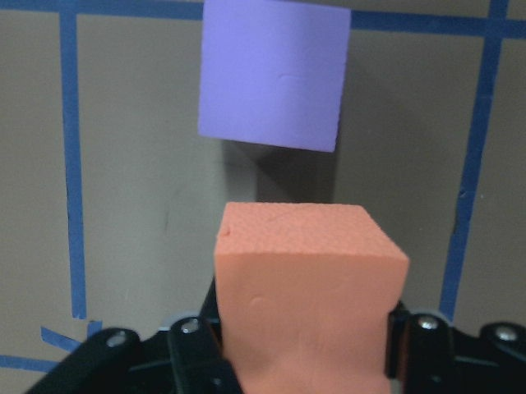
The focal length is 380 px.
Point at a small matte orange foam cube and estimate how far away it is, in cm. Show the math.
Pixel: (311, 274)
Edge pixels: (217, 298), (399, 298)
Apparent size = 399 - 217 = 182 px
True size ≈ 5.5 cm
Depth = focal length × true size / apparent size = 380 × 5.5 / 182 = 11.5 cm
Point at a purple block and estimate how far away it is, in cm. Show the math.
Pixel: (274, 55)
Edge pixels: (201, 64), (343, 80)
Apparent size = √((343 - 201)² + (80 - 64)²) = 143 px
True size ≈ 6.2 cm
Depth = focal length × true size / apparent size = 380 × 6.2 / 143 = 16.5 cm
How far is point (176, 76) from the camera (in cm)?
22.8
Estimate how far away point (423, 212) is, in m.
0.236
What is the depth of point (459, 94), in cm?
22.2
